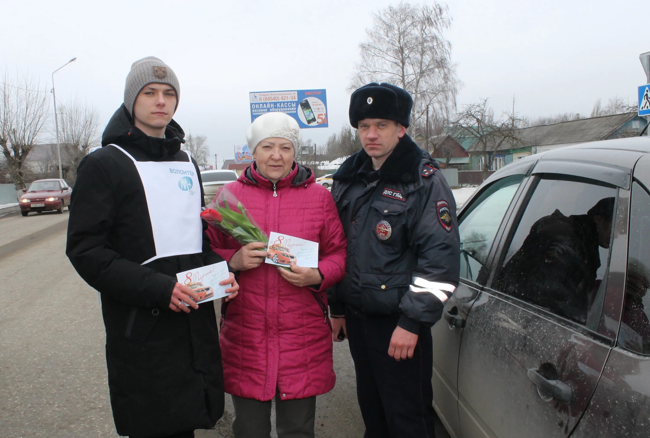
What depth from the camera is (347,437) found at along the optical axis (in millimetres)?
2965

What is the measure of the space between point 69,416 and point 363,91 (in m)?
2.91

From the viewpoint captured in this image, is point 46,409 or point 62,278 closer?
point 46,409

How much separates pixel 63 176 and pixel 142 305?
4501 centimetres

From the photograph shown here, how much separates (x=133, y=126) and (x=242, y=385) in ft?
4.17

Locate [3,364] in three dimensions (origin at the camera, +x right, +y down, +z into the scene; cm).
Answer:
(-282, 128, 409)

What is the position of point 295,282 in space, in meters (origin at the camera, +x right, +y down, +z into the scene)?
(-0.14, 0.30, 2.16)

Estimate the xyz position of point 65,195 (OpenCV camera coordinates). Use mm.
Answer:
(-11658, -1035, 20953)

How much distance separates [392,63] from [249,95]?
16.7 metres

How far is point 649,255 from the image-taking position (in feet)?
4.24

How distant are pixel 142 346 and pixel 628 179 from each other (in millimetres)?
1828

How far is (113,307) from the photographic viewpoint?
188 cm

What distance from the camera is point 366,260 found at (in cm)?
224

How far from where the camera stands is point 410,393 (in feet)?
7.29

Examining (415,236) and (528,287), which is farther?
(415,236)

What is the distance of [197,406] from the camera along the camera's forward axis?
6.47 ft

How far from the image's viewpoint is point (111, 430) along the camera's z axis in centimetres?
304

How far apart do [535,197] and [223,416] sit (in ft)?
8.30

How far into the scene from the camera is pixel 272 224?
227 centimetres

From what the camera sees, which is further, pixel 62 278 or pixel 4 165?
pixel 4 165

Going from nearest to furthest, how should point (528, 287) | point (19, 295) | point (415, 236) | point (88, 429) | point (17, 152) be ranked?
point (528, 287)
point (415, 236)
point (88, 429)
point (19, 295)
point (17, 152)

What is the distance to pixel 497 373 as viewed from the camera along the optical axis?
1.79 metres

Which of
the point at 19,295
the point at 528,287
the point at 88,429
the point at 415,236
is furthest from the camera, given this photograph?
the point at 19,295
